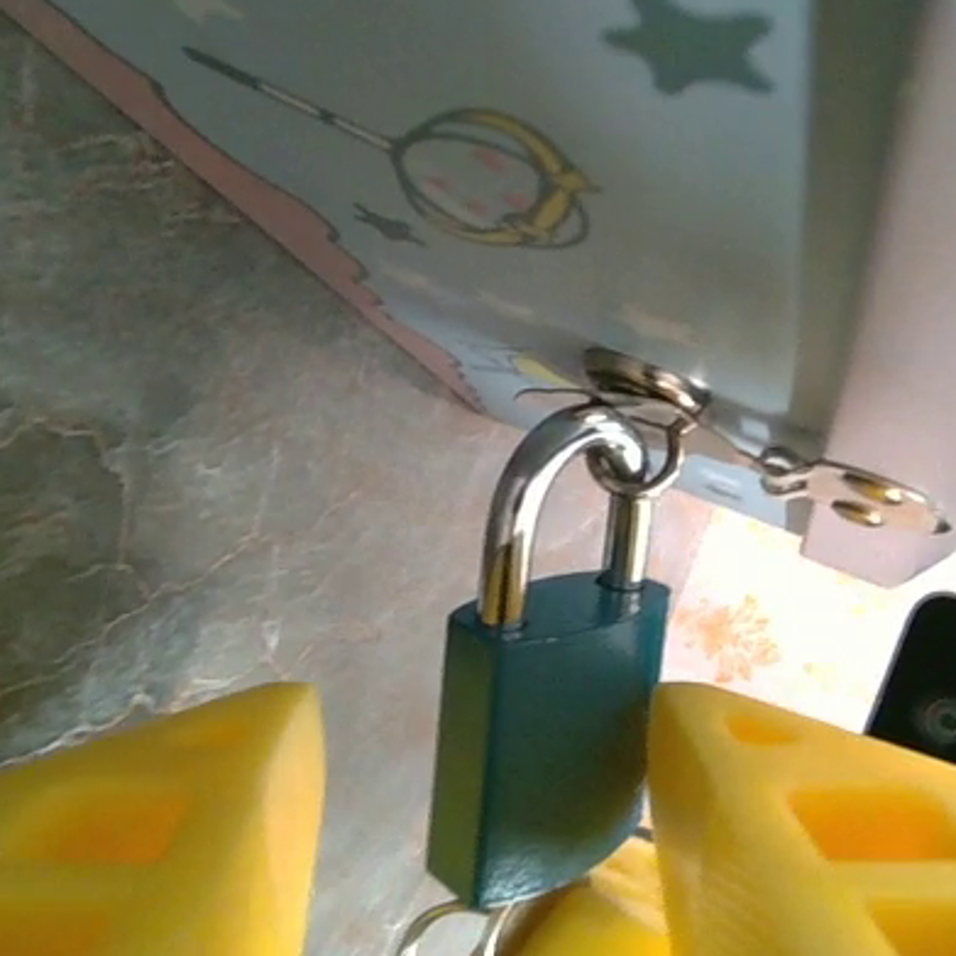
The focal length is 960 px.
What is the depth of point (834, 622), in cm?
60.6
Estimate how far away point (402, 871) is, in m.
0.226
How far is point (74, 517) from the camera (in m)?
0.090
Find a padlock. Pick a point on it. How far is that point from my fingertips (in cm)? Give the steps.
Where the fingertips would meet: pixel (484, 727), depth ≈ 9.4 cm
Padlock: pixel (551, 656), depth ≈ 8.5 cm
Ahead = object depth − fingertip depth = 8.5 − 9.4 = -0.9 cm
Right of the fingertips ≈ 0.6 cm
Down from the fingertips ≈ -0.9 cm
Distance = √(ahead² + right² + down²) = √((-0.9)² + 0.6² + (-0.9)²) = 1.4 cm
